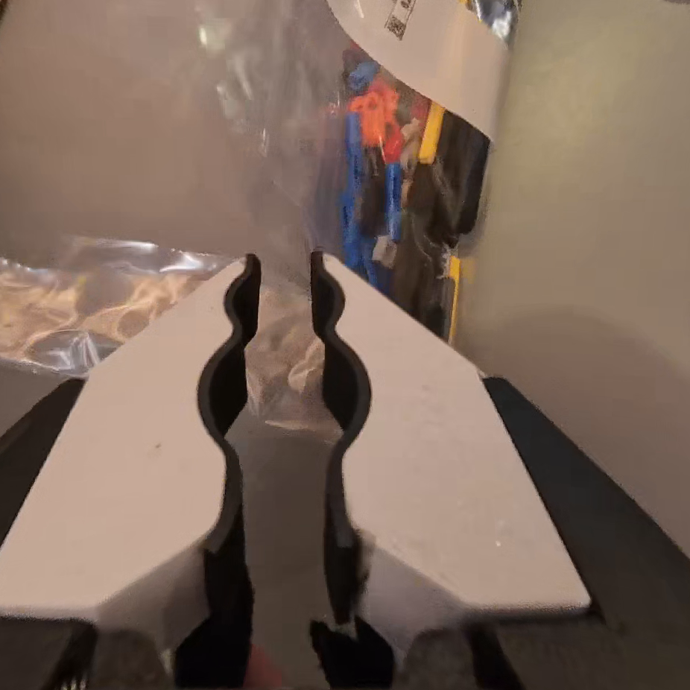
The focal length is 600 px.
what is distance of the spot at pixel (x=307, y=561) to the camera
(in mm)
About 175mm

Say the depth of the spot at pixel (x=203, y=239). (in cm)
About 19.8cm

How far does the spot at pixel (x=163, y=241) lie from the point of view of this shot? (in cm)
About 19.4cm

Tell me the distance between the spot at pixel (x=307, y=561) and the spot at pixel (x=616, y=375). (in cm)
About 12.6cm

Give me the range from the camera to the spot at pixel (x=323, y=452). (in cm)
About 18.6cm

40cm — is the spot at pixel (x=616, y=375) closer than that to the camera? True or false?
True

